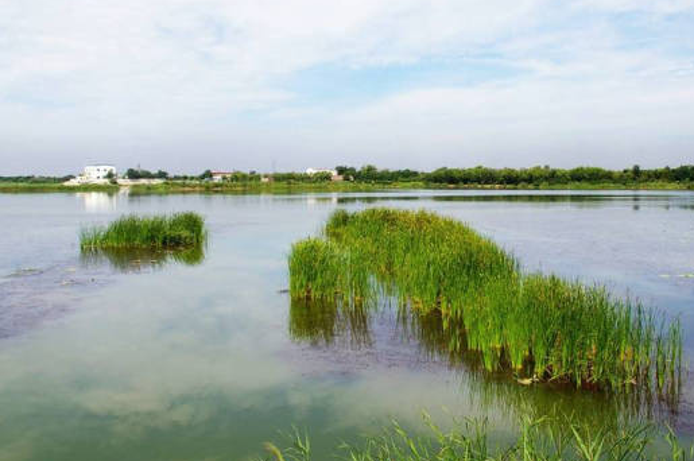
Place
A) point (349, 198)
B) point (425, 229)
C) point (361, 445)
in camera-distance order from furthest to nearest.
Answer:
point (349, 198), point (425, 229), point (361, 445)

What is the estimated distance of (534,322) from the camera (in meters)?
6.65

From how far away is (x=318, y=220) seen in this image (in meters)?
29.3

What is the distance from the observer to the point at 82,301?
1123 centimetres

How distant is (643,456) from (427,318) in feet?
16.3

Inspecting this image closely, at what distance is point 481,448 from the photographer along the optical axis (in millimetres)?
4141

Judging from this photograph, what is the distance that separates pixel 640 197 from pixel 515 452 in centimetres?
5995

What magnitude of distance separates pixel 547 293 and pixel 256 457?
4.23 m

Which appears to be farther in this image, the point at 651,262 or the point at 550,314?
the point at 651,262

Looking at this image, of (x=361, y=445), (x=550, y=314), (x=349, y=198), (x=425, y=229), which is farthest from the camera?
(x=349, y=198)

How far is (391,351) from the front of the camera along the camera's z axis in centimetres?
788

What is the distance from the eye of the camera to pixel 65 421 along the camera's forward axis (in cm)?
577

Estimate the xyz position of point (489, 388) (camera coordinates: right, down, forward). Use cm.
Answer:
(155, 171, 633)

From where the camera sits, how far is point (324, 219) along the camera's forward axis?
2969 centimetres

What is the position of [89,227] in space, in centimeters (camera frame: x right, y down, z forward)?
(-1076, -15, 2477)

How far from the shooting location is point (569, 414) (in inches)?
220

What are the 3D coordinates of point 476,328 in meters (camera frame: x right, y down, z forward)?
(1.68, 1.27, 7.57)

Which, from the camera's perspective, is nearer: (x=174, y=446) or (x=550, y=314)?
(x=174, y=446)

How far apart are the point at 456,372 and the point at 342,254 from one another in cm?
646

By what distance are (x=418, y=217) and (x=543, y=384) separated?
1092 cm

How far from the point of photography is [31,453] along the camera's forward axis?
201 inches

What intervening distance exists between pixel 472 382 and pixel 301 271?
16.7ft
